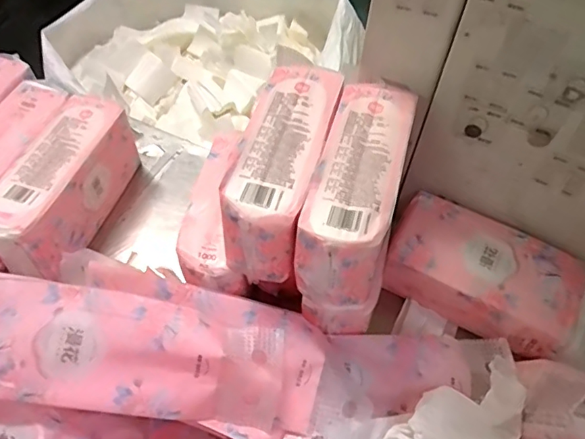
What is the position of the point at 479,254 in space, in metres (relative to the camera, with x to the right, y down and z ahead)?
(0.248, 0.046, 0.663)

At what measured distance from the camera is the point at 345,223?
484 mm

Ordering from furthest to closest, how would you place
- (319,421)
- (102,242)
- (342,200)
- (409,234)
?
(102,242), (409,234), (319,421), (342,200)

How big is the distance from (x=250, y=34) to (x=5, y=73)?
979 mm

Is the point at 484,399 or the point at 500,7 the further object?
the point at 484,399

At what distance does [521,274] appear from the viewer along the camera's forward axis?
648 mm

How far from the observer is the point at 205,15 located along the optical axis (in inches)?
69.19

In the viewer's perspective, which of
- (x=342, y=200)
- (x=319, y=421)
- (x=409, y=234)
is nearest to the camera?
(x=342, y=200)

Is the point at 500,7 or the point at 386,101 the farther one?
the point at 386,101

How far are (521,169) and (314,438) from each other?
0.412 m

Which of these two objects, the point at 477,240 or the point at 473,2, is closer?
the point at 473,2

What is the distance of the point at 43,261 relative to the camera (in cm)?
67.0

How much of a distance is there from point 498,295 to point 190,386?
0.391 m

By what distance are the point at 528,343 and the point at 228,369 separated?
1.273ft

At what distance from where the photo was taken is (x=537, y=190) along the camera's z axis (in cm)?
64.5

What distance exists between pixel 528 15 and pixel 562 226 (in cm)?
28.9

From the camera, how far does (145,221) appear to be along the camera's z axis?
0.812m

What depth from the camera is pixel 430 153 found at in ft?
2.257

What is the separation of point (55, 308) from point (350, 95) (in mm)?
409

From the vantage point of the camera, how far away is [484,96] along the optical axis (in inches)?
23.11

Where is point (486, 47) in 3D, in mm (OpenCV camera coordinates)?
(210, -187, 544)

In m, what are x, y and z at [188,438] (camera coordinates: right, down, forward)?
(-0.121, 0.256, 0.586)

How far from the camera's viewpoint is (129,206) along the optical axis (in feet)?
2.717
